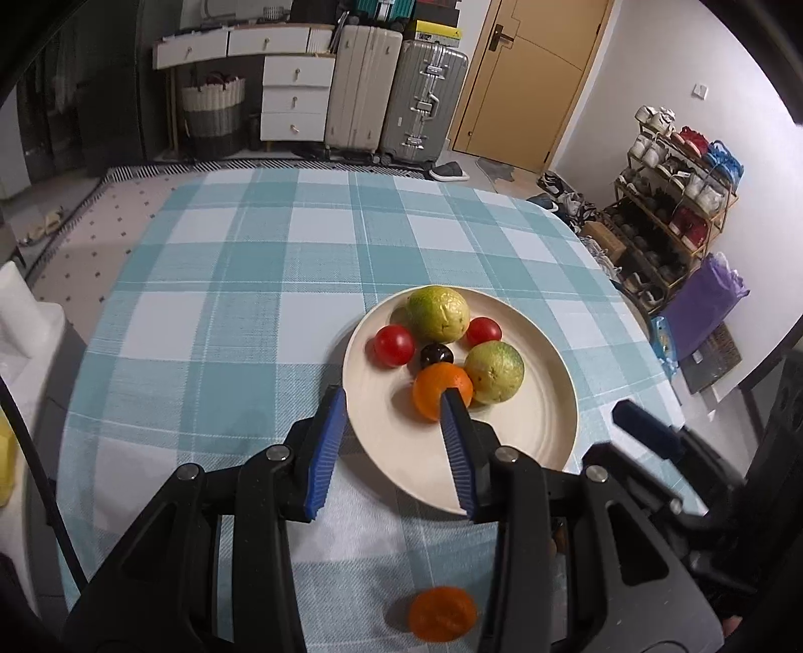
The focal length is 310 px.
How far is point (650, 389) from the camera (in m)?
0.324
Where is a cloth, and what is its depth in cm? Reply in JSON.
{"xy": [241, 296], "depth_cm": 28.4}
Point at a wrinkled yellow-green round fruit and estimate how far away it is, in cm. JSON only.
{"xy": [439, 311], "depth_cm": 25.9}
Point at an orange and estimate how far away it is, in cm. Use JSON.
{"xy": [433, 379], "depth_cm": 22.5}
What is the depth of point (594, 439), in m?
0.261
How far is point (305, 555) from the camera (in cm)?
15.6
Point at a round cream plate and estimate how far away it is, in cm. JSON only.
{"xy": [539, 420], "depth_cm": 25.8}
